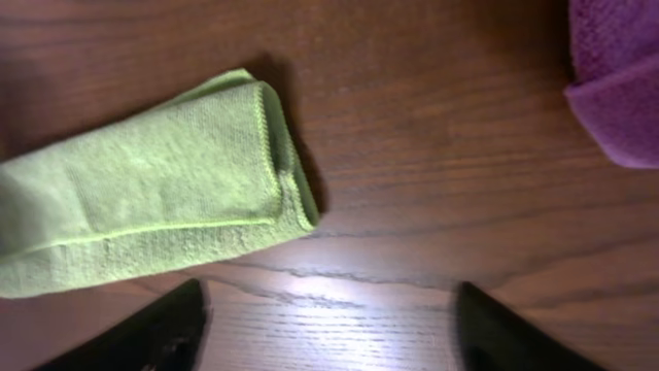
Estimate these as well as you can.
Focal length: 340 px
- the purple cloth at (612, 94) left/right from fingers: 11.1 centimetres right.
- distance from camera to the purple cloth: 12.8 centimetres.
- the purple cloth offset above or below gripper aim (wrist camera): 4.9 centimetres up.
